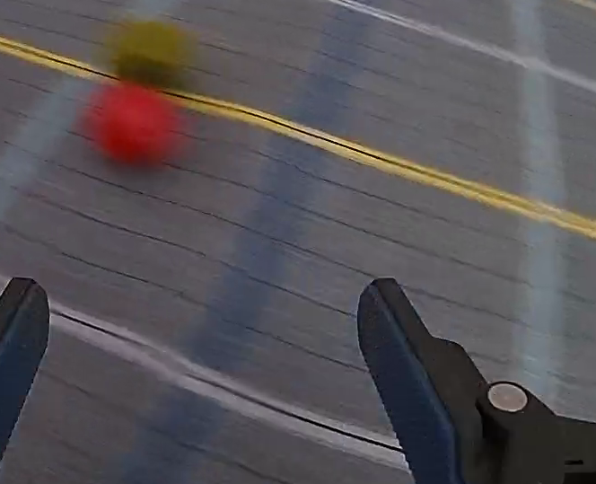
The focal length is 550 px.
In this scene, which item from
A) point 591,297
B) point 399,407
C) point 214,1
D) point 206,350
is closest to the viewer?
point 399,407

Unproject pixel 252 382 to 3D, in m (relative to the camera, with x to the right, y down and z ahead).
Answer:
(-0.012, 0.041, 0.157)

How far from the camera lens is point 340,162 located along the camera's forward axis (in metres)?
0.21

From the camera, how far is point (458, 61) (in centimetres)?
26.1

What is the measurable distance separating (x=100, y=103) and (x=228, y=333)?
0.297 ft

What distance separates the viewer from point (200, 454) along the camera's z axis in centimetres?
14.2

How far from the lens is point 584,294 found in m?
0.19

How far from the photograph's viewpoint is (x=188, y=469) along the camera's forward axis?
13.9 centimetres

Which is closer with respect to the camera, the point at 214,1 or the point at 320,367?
the point at 320,367

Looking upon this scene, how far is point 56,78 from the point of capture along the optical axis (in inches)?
8.53

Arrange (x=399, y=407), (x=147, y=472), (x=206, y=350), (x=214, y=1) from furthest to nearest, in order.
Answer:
(x=214, y=1)
(x=206, y=350)
(x=147, y=472)
(x=399, y=407)

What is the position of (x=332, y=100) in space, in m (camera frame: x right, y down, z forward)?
(0.016, -0.060, 0.231)

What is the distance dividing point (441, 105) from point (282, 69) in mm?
74

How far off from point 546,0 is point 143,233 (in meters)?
0.30

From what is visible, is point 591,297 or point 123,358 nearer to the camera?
point 123,358

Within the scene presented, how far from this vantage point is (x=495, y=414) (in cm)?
7.9

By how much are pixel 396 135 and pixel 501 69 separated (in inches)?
3.43

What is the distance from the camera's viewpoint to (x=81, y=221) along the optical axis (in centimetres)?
17.8

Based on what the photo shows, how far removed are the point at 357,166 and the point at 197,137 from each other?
0.06 meters

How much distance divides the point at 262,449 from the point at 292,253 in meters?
0.07

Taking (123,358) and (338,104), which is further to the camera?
(338,104)

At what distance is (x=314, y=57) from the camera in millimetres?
246

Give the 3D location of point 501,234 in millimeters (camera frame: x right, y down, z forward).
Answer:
(77, 0, 201)
